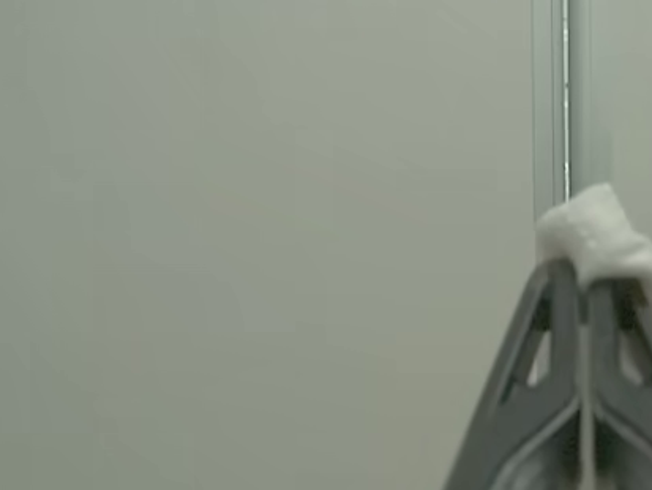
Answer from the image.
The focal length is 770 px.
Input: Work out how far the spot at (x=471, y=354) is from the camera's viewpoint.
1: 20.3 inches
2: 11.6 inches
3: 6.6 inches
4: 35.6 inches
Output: 1
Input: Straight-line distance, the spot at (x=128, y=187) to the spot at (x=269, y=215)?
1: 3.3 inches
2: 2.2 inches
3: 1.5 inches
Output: 1
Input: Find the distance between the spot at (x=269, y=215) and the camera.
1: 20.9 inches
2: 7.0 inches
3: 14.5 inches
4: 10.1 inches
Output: 1
